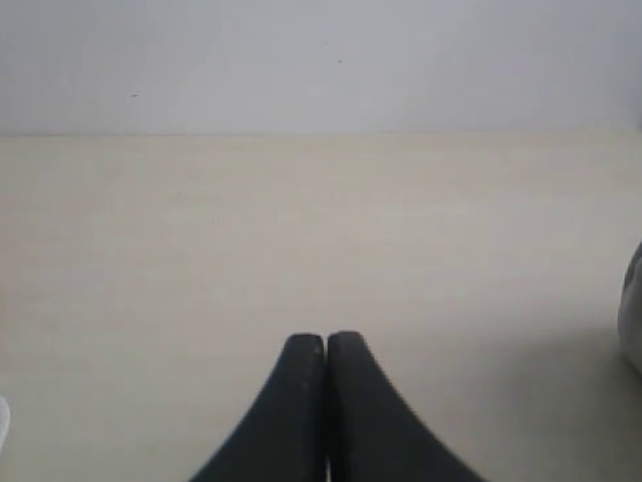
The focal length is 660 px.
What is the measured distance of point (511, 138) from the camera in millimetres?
699

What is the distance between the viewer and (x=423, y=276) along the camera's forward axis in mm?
484

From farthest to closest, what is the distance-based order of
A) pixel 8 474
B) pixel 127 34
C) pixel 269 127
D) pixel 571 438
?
pixel 269 127 → pixel 127 34 → pixel 571 438 → pixel 8 474

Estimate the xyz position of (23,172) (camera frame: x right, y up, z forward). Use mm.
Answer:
(-272, 63, 602)

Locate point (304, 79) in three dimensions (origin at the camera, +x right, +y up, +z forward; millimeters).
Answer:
(-17, 163, 659)

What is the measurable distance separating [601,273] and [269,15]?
37.1cm

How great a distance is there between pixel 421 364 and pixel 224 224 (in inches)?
8.19

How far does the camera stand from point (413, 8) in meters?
0.62

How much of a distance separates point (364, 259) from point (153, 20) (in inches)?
12.39

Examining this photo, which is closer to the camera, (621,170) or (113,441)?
(113,441)

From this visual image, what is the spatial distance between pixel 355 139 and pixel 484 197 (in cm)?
16.0

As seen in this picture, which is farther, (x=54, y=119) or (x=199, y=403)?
(x=54, y=119)

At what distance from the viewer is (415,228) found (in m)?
0.54

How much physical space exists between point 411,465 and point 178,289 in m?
0.40

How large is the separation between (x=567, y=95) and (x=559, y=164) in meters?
0.09

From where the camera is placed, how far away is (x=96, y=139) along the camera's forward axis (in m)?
0.66

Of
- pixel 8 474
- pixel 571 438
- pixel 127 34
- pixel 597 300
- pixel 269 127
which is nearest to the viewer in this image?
pixel 8 474

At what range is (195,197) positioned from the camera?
57.0 cm

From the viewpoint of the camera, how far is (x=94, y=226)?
527mm

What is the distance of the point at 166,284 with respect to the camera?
46.6 cm

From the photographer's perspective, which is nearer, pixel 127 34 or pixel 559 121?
pixel 127 34

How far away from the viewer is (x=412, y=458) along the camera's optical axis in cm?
7.9

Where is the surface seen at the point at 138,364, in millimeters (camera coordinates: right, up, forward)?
(-109, -73, 400)
